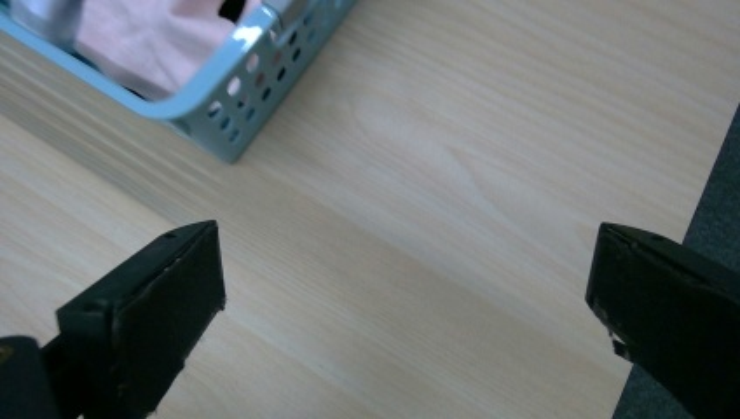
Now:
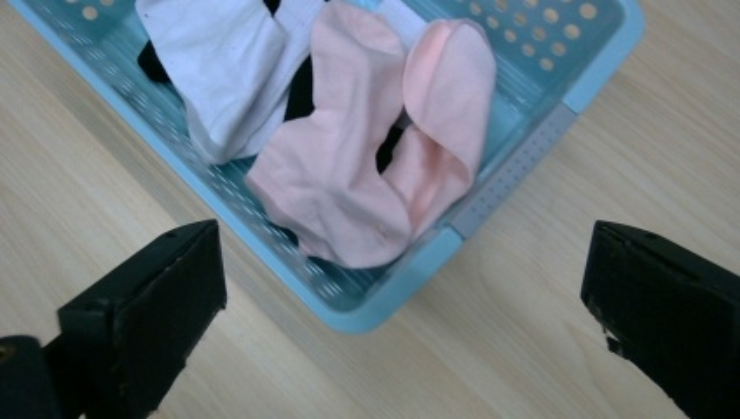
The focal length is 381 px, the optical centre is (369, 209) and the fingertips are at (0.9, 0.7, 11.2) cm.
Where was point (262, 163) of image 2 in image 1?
[89, 22]
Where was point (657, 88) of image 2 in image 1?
out of view
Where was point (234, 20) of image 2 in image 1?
out of view
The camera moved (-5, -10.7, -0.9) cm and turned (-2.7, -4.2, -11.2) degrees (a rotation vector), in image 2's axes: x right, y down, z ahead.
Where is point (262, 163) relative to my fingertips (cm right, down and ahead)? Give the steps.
Match in image 1: (89, 22)
Lens distortion: small
With the camera's turn undone = (89, 22) rotated by (2.7, 4.2, 11.2) degrees = (165, -39)
Disparity in y = -39 - 163 = -202 px
Pixels from centre = -39 - 209 = -248 px
Depth = (focal length * move down - pixels from centre * move ahead) / disparity = (381 * (-10.7) - (-248) * (-0.9)) / (-202) = (-4076.7 - 223.2) / (-202) = -4299.9 / (-202) = 21.3 cm
Right of the camera = (x - centre x) * depth / focal length = (262 - 369) * 21.3 / 381 = -6.0 cm
Down from the camera = (y - centre y) * depth / focal length = (163 - 209) * 21.3 / 381 = -2.6 cm
From the fingertips = (right, down, depth) - fingertips = (-6.0, -2.6, 21.3) - (0.9, 0.7, 11.2) = (-6.9, -3.3, 10.1) cm
Is that point where the fingertips would close? no
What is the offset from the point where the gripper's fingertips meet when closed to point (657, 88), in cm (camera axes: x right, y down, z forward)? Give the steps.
Match in image 1: out of view, so can't triangulate
Depth ≈ 26.0 cm
Right of the camera ≈ 19.9 cm
Down from the camera ≈ -8.4 cm
From the fingertips = (right, down, depth) - fingertips = (19.9, -8.4, 26.0) - (0.9, 0.7, 11.2) = (19.0, -9.1, 14.8) cm
Is that point where the fingertips would close? no
